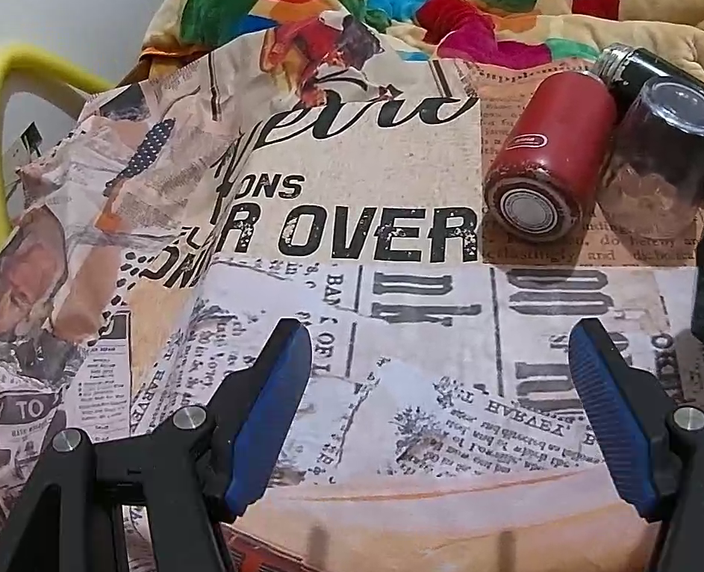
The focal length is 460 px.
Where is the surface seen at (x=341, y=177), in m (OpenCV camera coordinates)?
(-0.008, -0.074, 0.312)

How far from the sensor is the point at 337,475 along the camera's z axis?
20.3cm

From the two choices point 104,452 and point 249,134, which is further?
point 249,134

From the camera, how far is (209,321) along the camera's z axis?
260mm

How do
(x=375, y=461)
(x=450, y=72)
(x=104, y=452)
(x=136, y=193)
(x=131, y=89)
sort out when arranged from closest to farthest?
1. (x=104, y=452)
2. (x=375, y=461)
3. (x=136, y=193)
4. (x=450, y=72)
5. (x=131, y=89)

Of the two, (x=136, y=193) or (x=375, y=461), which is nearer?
(x=375, y=461)

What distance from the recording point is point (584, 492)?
6.93 inches

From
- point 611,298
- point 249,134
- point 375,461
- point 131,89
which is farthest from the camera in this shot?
point 131,89

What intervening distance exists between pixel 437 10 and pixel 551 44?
0.187 meters

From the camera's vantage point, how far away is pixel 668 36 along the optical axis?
480 millimetres

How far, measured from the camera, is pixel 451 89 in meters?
0.490

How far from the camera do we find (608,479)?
0.177m

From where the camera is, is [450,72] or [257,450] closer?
[257,450]

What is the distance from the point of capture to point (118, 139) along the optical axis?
0.530 m

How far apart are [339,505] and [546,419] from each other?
10.4 centimetres

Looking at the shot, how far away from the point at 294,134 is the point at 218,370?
19.7cm

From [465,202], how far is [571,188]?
3.23 inches

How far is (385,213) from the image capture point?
0.287m

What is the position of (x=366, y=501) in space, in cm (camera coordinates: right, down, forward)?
(0.3, 9.9, 19.4)

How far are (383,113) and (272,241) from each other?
141 mm

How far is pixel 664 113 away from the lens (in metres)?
0.189

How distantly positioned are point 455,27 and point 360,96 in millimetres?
227

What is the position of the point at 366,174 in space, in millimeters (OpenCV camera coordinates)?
(9, -76, 310)
